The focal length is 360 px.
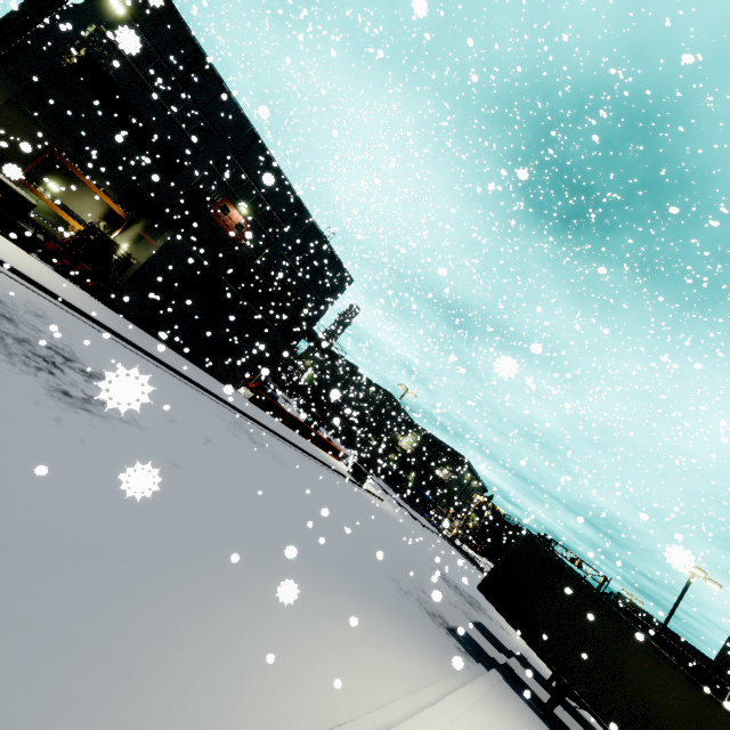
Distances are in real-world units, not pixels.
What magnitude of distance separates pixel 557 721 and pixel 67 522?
15.8 m

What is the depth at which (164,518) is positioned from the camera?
248 inches

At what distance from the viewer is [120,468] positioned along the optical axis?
6652 millimetres

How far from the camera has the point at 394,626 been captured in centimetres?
962

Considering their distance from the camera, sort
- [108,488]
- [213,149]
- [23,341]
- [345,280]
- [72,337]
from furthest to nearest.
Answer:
[345,280] → [213,149] → [72,337] → [23,341] → [108,488]

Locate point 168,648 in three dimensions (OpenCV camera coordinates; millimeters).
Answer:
(-2217, 3194, 4113)

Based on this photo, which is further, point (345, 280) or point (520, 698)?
point (345, 280)

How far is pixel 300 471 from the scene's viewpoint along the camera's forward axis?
18703 mm

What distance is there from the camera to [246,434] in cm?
1717

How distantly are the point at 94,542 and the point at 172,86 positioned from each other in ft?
90.7

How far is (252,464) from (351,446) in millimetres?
46627

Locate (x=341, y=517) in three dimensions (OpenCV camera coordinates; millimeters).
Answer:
(-1052, 6851, 16422)

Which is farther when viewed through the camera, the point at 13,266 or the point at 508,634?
the point at 508,634

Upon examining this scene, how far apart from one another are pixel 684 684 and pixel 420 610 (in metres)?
7.38

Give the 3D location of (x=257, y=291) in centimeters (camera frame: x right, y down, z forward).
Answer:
(-929, -634, 3147)

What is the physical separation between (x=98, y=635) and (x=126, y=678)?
1.63ft

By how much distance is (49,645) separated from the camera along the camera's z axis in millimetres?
3271

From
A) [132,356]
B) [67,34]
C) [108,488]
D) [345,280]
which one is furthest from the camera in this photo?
[345,280]

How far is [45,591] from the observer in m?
3.65

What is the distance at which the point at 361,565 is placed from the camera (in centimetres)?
1225

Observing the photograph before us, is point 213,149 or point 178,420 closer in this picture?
point 178,420

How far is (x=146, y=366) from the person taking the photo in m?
14.4

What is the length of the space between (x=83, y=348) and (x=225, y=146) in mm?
20584
